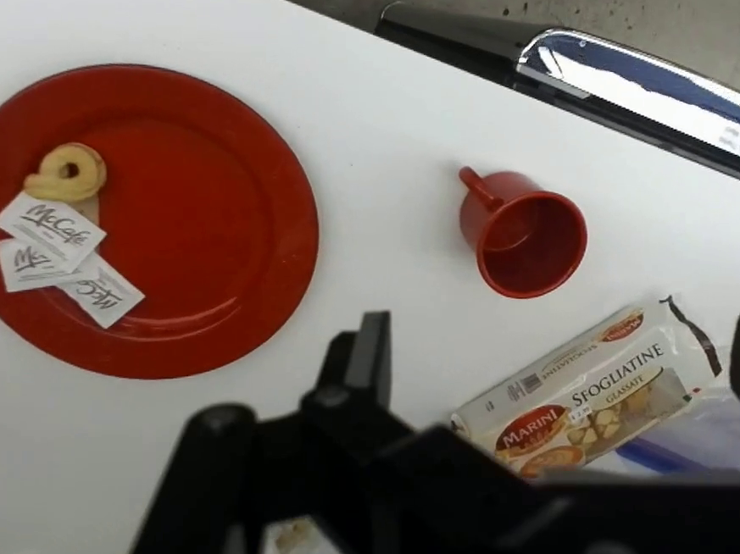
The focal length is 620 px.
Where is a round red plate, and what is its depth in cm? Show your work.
Location: (191, 213)
Endpoints: (128, 377), (143, 66)
Size in pixels = sqrt((143 - 128)**2 + (377 - 66)**2) = 311 px
True size ~ 25.6 cm
Distance = focal length * true size / size in pixels = 620 * 25.6 / 311 = 51.0 cm
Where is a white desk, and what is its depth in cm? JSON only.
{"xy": [381, 132], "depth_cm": 50.5}
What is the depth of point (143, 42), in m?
0.445
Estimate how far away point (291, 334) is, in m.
0.559
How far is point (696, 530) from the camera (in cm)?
8.9
